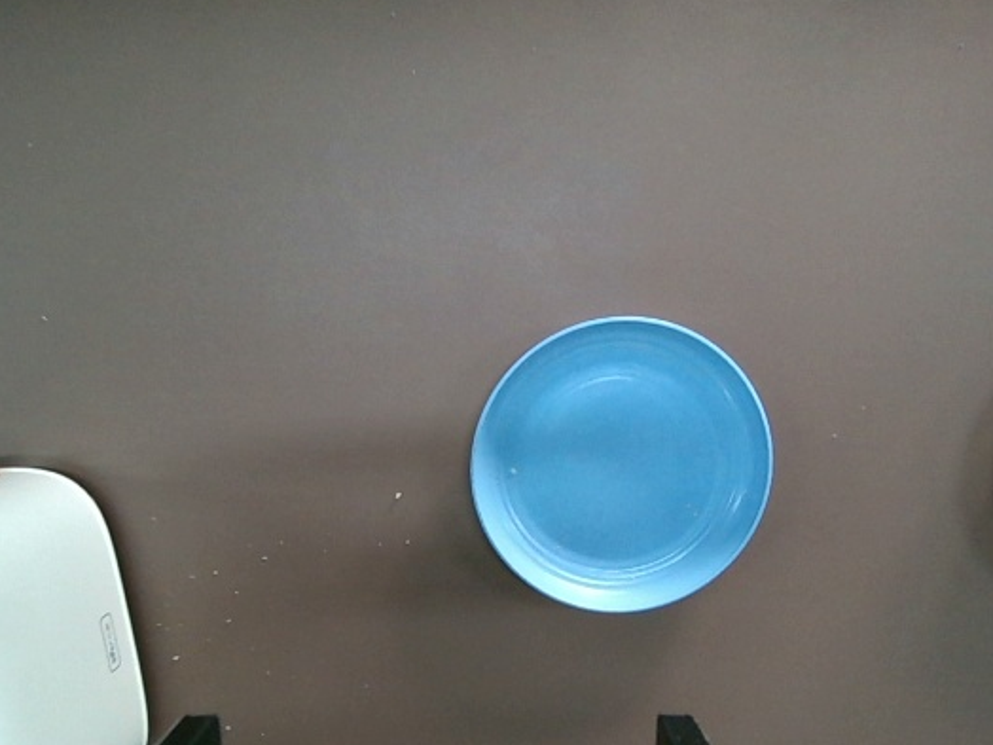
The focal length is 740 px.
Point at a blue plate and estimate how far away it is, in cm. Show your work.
Pixel: (622, 463)
Opposite edges: (470, 465), (774, 465)
Size in the image = 774 - 470 = 304 px
True size ≈ 19.9 cm
Distance = focal length · true size / size in the image = 740 · 19.9 / 304 = 48.4 cm
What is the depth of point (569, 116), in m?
0.464
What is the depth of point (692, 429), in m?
0.494
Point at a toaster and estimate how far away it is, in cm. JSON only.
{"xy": [10, 634], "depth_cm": 37.9}
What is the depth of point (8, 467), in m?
0.492
